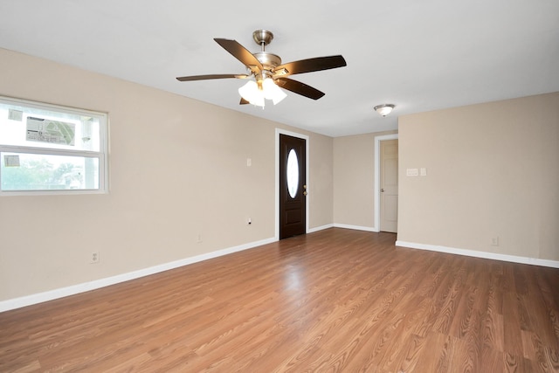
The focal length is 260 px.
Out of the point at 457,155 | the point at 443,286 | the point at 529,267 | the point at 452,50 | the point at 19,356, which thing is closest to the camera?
the point at 19,356

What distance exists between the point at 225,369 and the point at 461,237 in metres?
4.29

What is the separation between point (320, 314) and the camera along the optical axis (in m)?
2.37

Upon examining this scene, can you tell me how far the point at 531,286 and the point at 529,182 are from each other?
5.51 ft

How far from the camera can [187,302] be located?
2609mm

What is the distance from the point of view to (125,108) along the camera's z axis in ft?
10.3

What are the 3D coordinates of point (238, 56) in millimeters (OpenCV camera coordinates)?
(-288, -904, 1790)

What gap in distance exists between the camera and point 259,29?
207 centimetres

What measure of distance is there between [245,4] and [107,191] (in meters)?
2.54

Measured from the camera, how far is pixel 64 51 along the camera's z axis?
8.09ft

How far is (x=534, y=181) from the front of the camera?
12.3ft

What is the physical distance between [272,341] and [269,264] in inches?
72.9

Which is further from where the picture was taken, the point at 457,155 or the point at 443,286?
the point at 457,155

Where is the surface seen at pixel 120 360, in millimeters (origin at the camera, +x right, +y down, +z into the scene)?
(-1085, 1189, 1764)

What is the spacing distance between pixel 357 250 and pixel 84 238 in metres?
3.99

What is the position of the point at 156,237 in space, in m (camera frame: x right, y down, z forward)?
(-1.64, 0.68, 3.45)

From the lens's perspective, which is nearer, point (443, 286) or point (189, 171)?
point (443, 286)

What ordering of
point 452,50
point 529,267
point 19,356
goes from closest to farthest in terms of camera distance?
point 19,356, point 452,50, point 529,267

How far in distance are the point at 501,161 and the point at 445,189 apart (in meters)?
0.85

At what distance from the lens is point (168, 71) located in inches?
114

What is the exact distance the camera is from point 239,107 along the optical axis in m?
4.24

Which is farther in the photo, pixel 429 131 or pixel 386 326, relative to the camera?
pixel 429 131

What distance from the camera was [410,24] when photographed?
2.02m
